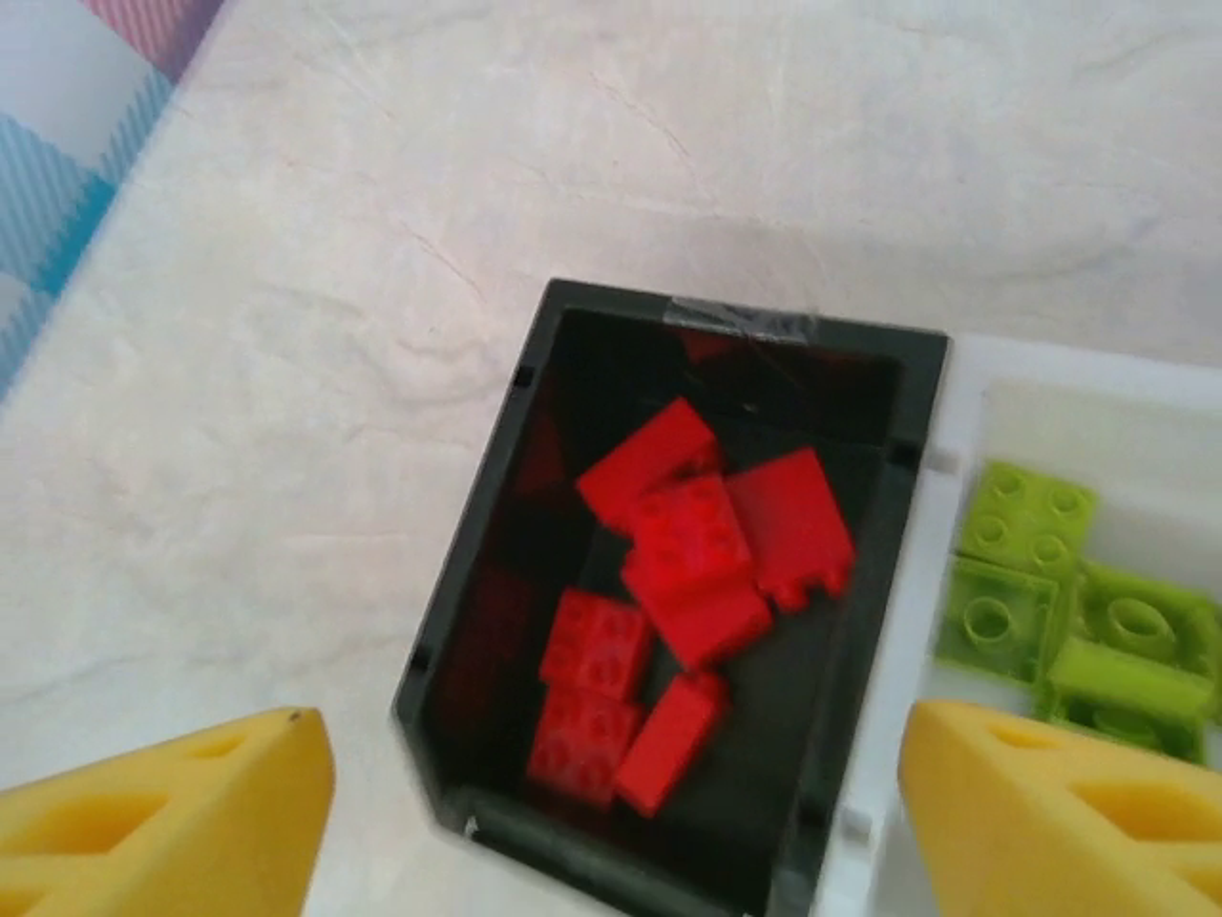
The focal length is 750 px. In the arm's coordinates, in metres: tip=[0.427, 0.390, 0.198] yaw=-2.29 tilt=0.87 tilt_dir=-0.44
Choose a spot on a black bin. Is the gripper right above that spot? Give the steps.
Black bin: at (480, 575)
Going straight down, the gripper lands at: (775, 744)
Offset right in the image ≈ -0.074 m
Offset up in the image ≈ 0.048 m
Image right, in the arm's axes = (cos(yaw), sin(yaw)) = (cos(-2.29), sin(-2.29)) = (-0.659, -0.752)
Image up, in the arm's axes = (-sin(yaw), cos(yaw)) = (0.752, -0.659)
Move = offset right * image right + offset up * image up = -0.074 * (-0.659, -0.752) + 0.048 * (0.752, -0.659) = (0.085, 0.024) m
Target = tip + move = (0.427, 0.390) + (0.085, 0.024) = (0.512, 0.414) m
Distance to move = sqrt(0.085^2 + 0.024^2) = 0.088 m
Lined up (within 0.02 m)? 0.088 >= 0.02, so no
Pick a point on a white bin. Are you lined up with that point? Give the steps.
White bin: at (1070, 373)
Going straight down, the gripper lands at: (775, 744)
Offset right in the image ≈ 0.088 m
Offset up in the image ≈ 0.083 m
Image right, in the arm's axes = (cos(yaw), sin(yaw)) = (cos(-2.29), sin(-2.29)) = (-0.659, -0.752)
Image up, in the arm's axes = (-sin(yaw), cos(yaw)) = (0.752, -0.659)
Move = offset right * image right + offset up * image up = 0.088 * (-0.659, -0.752) + 0.083 * (0.752, -0.659) = (0.004, -0.121) m
Target = tip + move = (0.427, 0.390) + (0.004, -0.121) = (0.431, 0.269) m
Distance to move = sqrt(0.004^2 + (-0.121)^2) = 0.121 m
Lined up (within 0.02 m)? 0.121 >= 0.02, so no
